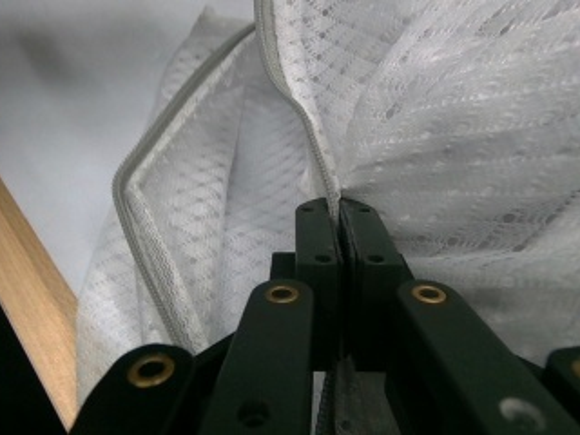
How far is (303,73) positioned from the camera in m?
0.127

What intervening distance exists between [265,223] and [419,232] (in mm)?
49

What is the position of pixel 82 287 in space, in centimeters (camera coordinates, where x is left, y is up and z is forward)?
(6.8, -2.3, 13.0)

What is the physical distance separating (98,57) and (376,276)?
0.586 feet

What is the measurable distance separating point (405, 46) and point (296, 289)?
0.088 m

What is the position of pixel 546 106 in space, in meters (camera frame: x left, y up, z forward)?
(-0.066, 0.029, 0.099)

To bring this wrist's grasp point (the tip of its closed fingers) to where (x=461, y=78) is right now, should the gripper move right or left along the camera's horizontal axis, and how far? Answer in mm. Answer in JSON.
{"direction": "right", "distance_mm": 37}

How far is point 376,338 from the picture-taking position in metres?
0.079

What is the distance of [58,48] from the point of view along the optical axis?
0.631 feet

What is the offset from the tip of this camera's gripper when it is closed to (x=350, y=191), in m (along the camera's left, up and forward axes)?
(-0.007, 0.016, 0.004)

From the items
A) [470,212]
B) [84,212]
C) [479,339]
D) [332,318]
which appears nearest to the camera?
[479,339]

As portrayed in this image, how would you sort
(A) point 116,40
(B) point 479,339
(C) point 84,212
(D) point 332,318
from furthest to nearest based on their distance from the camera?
1. (A) point 116,40
2. (C) point 84,212
3. (D) point 332,318
4. (B) point 479,339

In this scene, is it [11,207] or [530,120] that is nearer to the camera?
[530,120]

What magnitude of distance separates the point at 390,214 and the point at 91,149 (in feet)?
0.395

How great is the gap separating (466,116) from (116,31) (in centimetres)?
17.7

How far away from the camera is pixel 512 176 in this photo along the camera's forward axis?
0.099 metres

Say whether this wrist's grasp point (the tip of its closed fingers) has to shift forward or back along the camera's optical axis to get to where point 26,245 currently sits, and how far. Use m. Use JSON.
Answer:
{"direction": "forward", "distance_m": 0.026}

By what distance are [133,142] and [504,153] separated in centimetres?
13.4

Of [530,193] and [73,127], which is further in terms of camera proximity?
[73,127]

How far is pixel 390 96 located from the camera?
0.118 meters

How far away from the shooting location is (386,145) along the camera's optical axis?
0.112m

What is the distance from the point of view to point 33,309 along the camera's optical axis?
128 mm

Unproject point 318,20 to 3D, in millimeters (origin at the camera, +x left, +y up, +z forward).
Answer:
(-9, 65, 130)

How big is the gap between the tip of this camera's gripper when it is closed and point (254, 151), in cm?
5.5

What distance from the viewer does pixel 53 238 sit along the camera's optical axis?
138mm

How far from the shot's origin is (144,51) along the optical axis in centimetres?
19.0

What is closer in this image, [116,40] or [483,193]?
[483,193]
